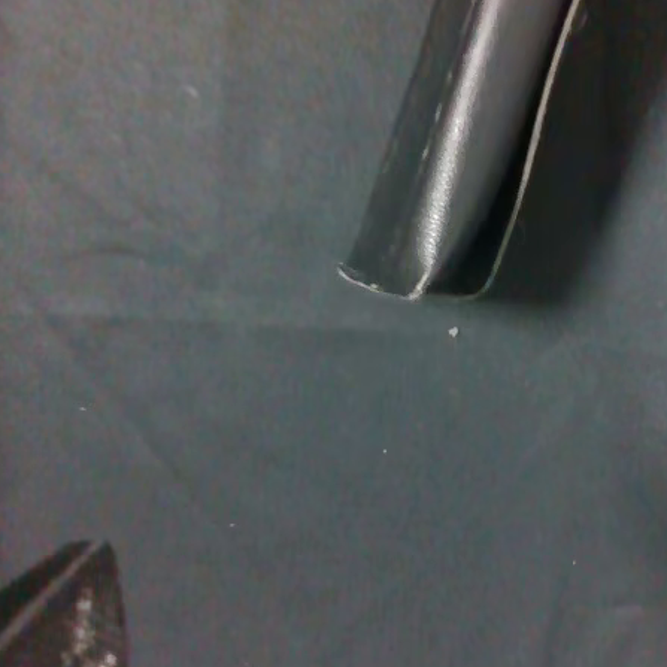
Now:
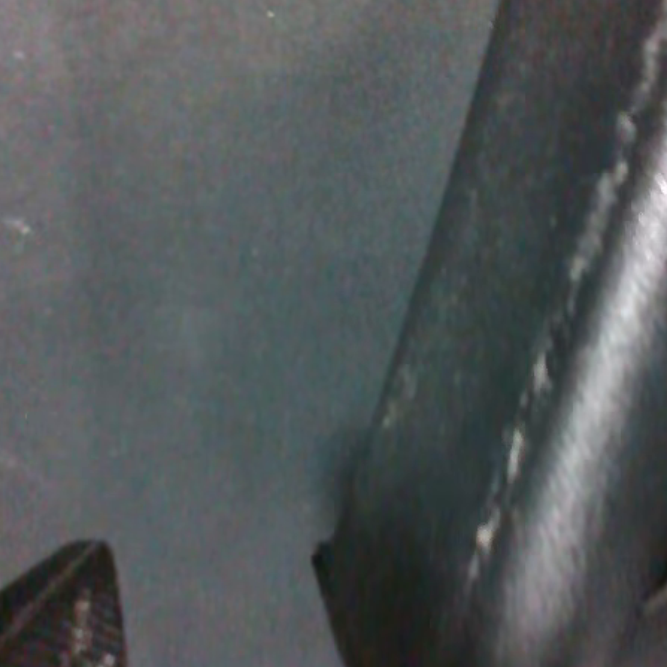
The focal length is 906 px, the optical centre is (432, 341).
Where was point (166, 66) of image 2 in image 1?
[283, 6]
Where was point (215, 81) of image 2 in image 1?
[308, 15]
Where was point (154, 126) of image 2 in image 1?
[273, 38]
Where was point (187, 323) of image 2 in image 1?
[280, 152]
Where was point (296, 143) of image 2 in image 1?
[349, 50]
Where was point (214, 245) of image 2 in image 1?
[299, 106]
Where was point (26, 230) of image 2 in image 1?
[195, 94]
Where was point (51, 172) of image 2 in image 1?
[213, 62]
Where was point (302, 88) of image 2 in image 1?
[355, 20]
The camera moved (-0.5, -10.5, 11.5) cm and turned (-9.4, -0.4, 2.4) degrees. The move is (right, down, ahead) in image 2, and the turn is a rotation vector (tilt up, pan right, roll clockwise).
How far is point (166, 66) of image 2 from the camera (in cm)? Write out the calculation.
Same point in image 1: (283, 6)
Lens distortion: small
Corrected for the turn = (283, 6) rotated by (9.4, 0.4, -2.4) degrees = (260, -168)
Parallax in y = -168 - 66 = -234 px
Pixels from centre = -168 - 341 = -509 px
Depth = (focal length × move down - pixels from centre × move ahead) / parallax = (906 × (-10.5) - (-509) × 11.5) / (-234) = (-9513 - (-5853.5)) / (-234) = -3659.5 / (-234) = 15.6 cm
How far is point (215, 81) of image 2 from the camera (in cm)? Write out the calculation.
Same point in image 1: (308, 15)
Lens distortion: small
Corrected for the turn = (308, 15) rotated by (9.4, 0.4, -2.4) degrees = (287, -159)
Parallax in y = -159 - 81 = -240 px
Pixels from centre = -159 - 341 = -500 px
Depth = (focal length × move down - pixels from centre × move ahead) / parallax = (906 × (-10.5) - (-500) × 11.5) / (-240) = (-9513 - (-5750)) / (-240) = -3763 / (-240) = 15.7 cm
